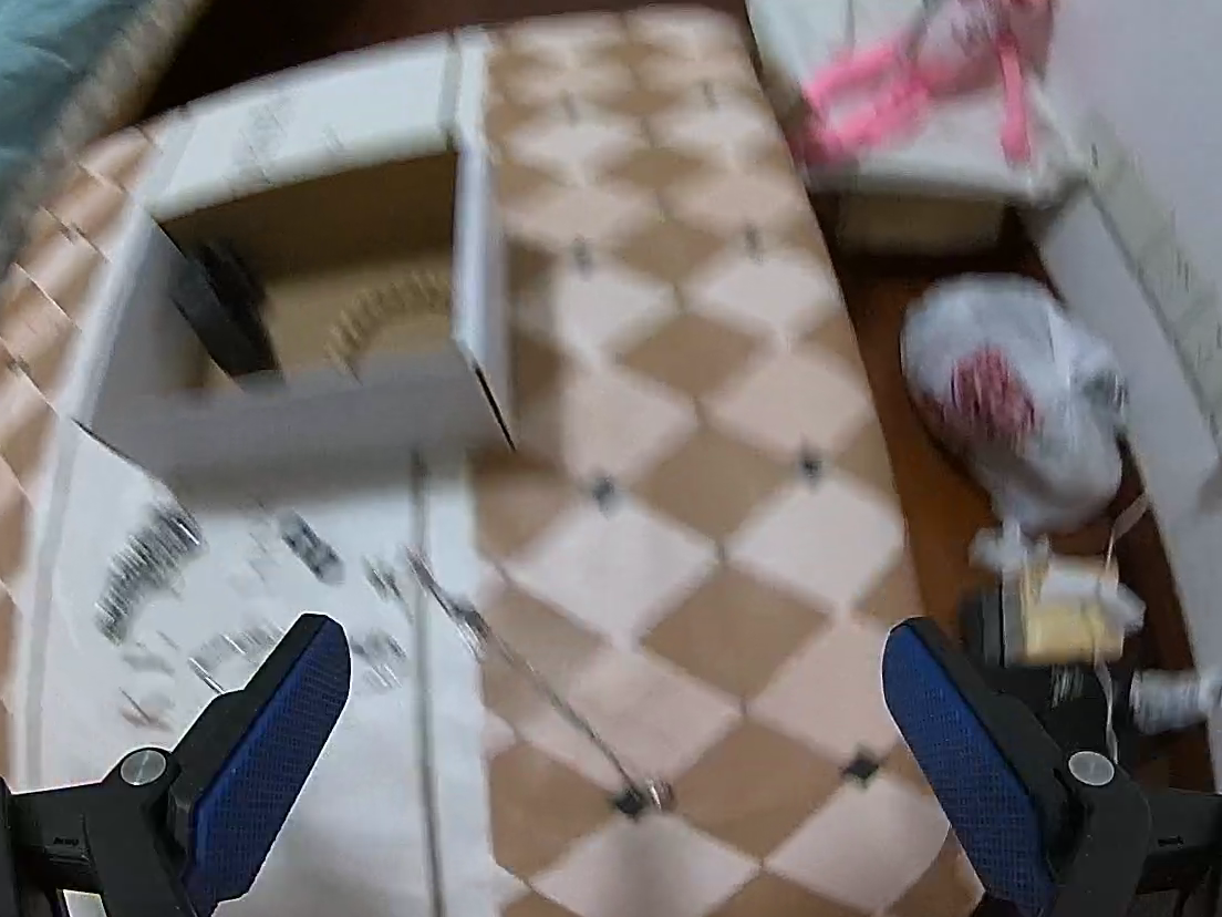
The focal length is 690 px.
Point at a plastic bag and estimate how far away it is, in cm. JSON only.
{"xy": [1010, 381], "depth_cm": 56.8}
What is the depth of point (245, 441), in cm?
25.2
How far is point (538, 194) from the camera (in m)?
0.35
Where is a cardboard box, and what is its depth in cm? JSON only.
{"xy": [376, 250], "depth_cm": 32.6}
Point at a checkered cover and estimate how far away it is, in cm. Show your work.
Position in the image: (690, 536)
Opposite edges: (480, 546), (897, 500)
Size in the image = sqrt((897 - 480)**2 + (546 - 500)**2) = 420 px
True size ~ 16.9 cm
Distance = focal length * true size / size in the image = 690 * 16.9 / 420 = 27.8 cm
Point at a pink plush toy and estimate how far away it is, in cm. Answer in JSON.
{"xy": [966, 41], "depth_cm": 64.1}
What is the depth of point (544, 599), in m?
0.26
